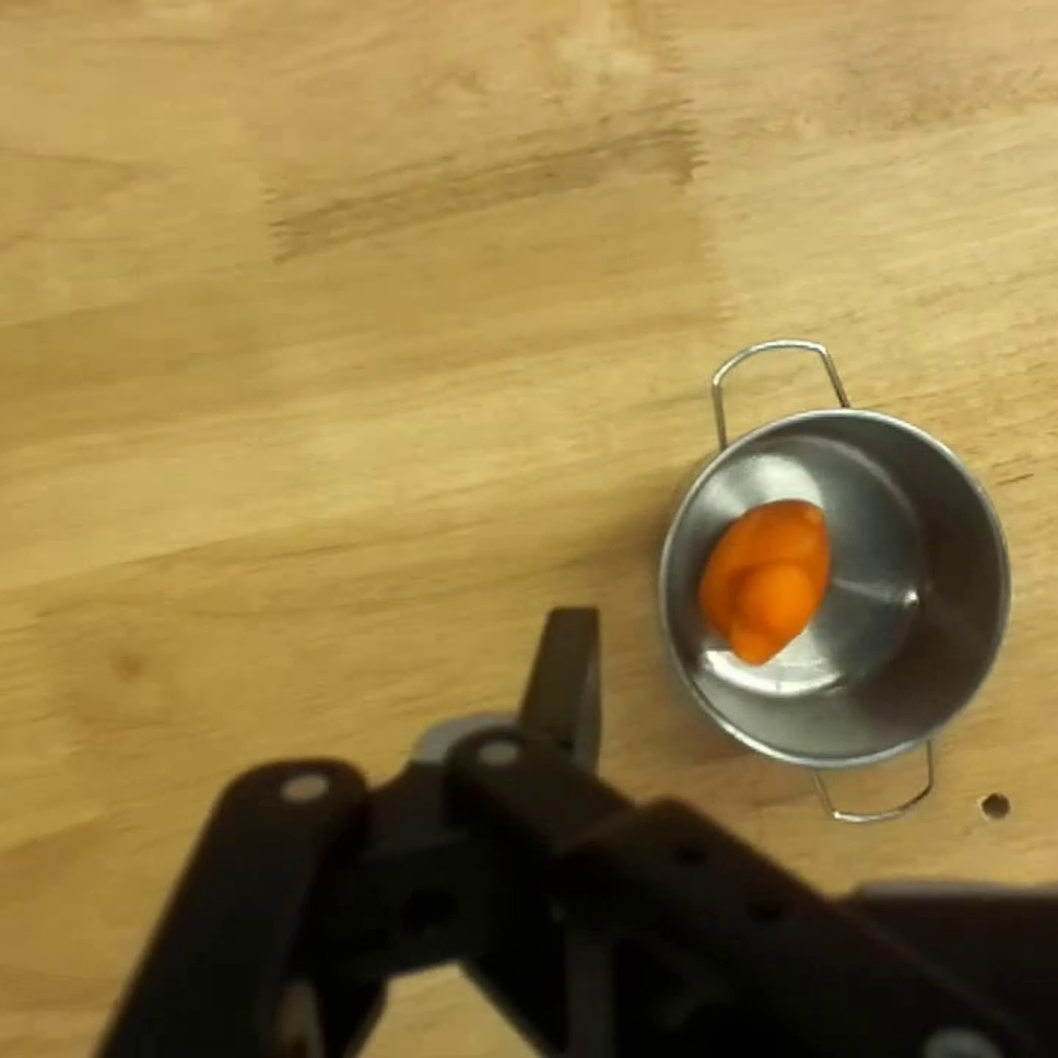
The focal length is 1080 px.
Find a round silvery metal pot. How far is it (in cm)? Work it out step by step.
Location: (939, 610)
Edge pixels: (675, 515), (1007, 617)
Size in pixels = sqrt((1007 - 675)**2 + (617 - 515)**2) = 347 px
Real size ~ 10.1 cm
Depth = focal length * real size / size in pixels = 1080 * 10.1 / 347 = 31.4 cm
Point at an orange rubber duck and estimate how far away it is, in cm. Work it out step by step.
Location: (764, 579)
Edge pixels: (725, 644), (811, 504)
Size in pixels = sqrt((811 - 725)**2 + (644 - 504)**2) = 164 px
Real size ~ 4.8 cm
Depth = focal length * real size / size in pixels = 1080 * 4.8 / 164 = 31.6 cm
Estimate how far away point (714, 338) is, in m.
0.343
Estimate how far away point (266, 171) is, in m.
0.327
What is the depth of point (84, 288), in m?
0.325
